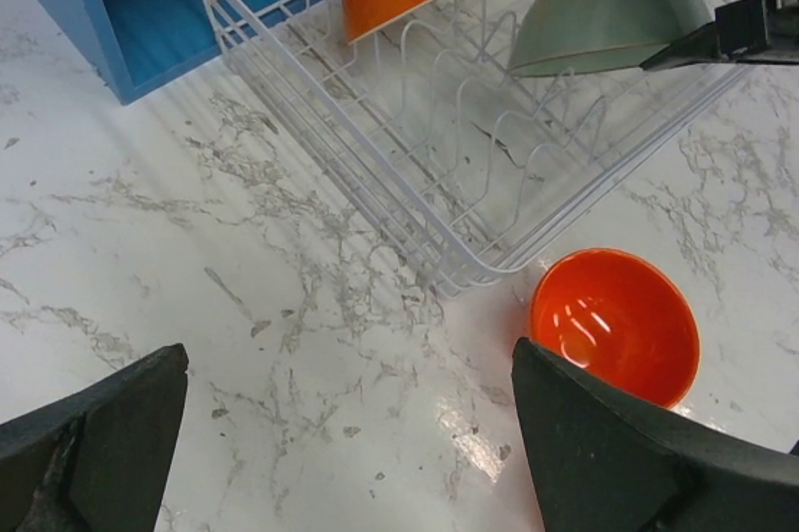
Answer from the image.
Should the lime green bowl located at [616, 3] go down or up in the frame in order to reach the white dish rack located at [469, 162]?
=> Down.
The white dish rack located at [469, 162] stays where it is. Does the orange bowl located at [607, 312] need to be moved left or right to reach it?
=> Left.
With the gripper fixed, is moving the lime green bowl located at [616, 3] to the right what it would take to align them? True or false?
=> False.
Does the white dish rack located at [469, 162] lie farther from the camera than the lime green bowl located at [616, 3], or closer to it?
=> Farther.
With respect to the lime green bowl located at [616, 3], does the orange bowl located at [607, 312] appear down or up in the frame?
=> Down.
